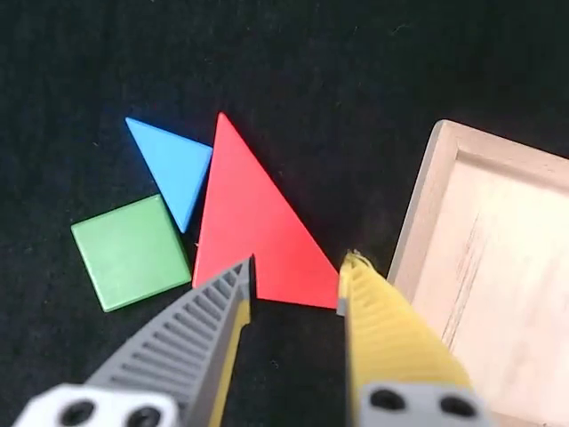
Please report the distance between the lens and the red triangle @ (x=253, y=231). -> 0.154 meters.
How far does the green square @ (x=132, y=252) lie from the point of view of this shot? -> 0.152 meters.
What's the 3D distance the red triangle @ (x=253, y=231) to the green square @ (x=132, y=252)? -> 0.046 meters.
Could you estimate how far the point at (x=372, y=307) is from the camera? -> 0.107 meters.
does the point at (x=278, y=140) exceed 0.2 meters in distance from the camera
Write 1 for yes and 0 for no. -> 0
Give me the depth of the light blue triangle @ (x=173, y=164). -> 0.152 meters.
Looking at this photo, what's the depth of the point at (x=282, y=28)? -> 0.160 meters.
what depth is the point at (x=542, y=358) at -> 0.170 meters.
